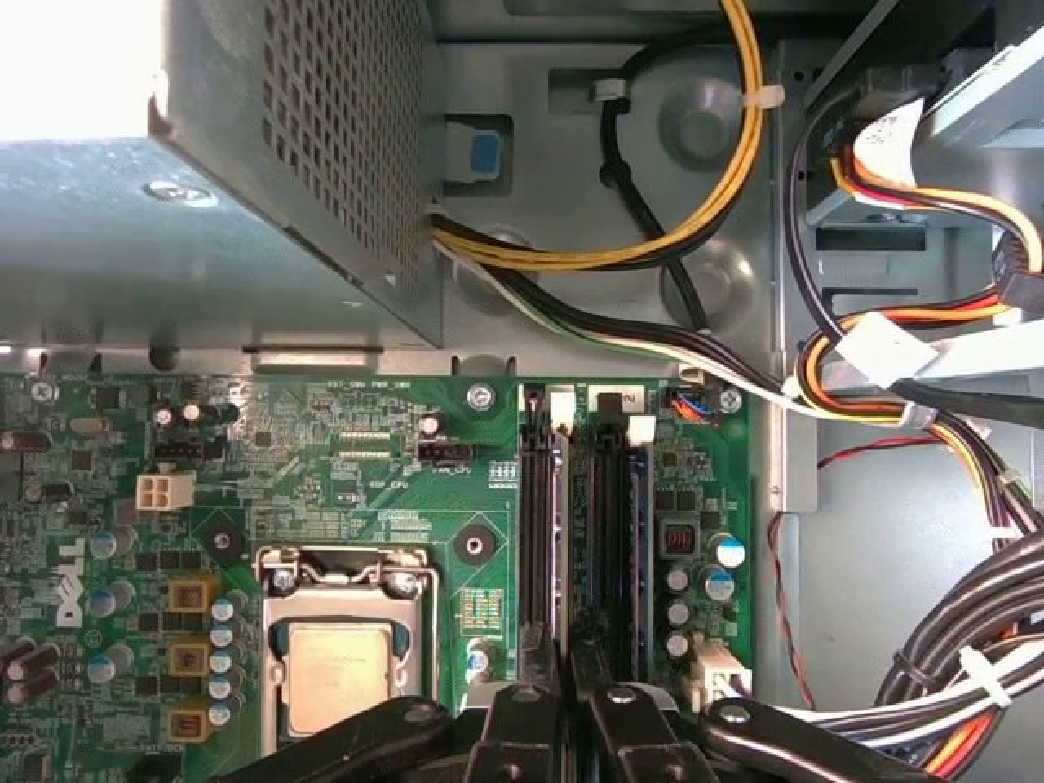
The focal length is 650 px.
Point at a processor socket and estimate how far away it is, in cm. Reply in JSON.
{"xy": [335, 669], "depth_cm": 18.3}
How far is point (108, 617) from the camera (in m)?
0.190
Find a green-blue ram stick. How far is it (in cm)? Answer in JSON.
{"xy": [640, 557], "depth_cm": 16.8}
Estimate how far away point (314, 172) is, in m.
0.086
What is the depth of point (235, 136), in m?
0.064
